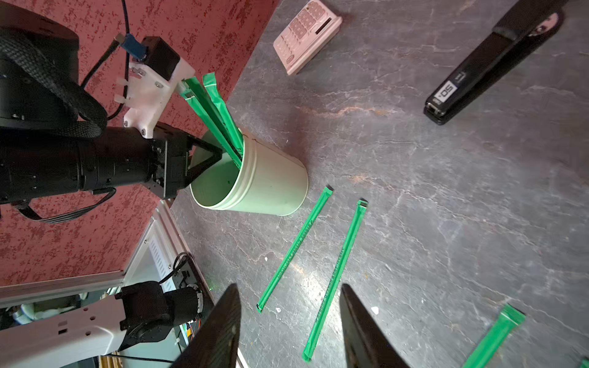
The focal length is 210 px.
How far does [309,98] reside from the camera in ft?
1.282

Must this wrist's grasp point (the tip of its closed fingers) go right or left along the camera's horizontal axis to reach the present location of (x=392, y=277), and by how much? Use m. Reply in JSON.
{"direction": "right", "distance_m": 0.133}

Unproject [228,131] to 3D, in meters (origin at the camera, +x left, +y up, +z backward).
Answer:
(0.076, 0.056, -0.253)

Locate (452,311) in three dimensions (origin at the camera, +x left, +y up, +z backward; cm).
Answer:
(-18.3, -13.9, -23.3)

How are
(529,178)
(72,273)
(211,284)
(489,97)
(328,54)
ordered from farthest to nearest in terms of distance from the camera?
(72,273)
(211,284)
(328,54)
(489,97)
(529,178)

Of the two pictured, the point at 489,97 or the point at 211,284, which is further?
the point at 211,284

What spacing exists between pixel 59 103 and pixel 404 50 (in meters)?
0.401

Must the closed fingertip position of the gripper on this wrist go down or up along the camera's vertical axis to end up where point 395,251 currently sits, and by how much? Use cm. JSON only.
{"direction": "down", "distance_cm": 3.8}

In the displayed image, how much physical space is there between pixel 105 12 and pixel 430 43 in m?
0.539

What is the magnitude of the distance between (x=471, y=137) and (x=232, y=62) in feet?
1.775

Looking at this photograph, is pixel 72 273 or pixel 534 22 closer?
pixel 534 22

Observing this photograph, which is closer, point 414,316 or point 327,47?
point 414,316

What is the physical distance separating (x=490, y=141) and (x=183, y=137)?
0.352m

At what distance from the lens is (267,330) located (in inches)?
13.89

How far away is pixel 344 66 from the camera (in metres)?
0.363

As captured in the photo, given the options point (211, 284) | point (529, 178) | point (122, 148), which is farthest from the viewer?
point (211, 284)

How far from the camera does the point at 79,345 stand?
27.4 cm

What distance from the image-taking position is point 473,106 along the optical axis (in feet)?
0.837

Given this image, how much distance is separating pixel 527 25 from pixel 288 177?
0.960 feet

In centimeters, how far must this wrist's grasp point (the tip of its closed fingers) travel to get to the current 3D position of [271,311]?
30.7

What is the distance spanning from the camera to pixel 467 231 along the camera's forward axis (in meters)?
0.238

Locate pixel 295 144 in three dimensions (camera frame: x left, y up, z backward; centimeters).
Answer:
(-0.9, 6.2, -39.1)

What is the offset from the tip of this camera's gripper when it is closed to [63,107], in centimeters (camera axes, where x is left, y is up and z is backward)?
(17.0, 10.1, -5.8)

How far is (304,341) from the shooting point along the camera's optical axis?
0.317 meters

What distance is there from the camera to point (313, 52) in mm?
360

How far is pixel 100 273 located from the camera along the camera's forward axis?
0.618m

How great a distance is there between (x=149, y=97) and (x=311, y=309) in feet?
1.113
